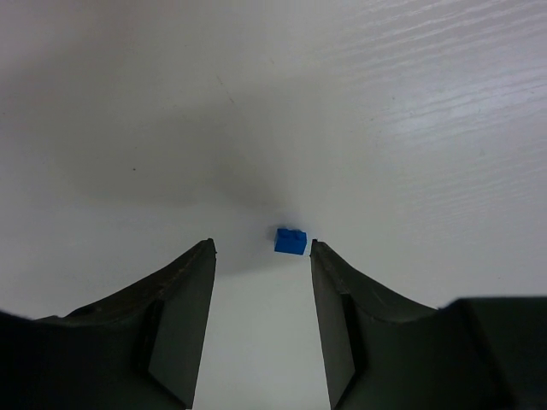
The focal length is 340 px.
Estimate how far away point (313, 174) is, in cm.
15.5
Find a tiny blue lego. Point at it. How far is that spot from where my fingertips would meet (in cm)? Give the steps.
Where the fingertips would meet: pixel (261, 247), depth ≈ 14.9 cm
Tiny blue lego: pixel (291, 241), depth ≈ 17.2 cm
Ahead = object depth - fingertip depth = 17.2 - 14.9 = 2.3 cm
Right of the fingertips ≈ 1.4 cm
Down from the fingertips ≈ 0.0 cm
Distance = √(ahead² + right² + down²) = √(2.3² + 1.4² + 0.0²) = 2.7 cm
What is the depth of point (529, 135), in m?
0.143
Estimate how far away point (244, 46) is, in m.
0.123
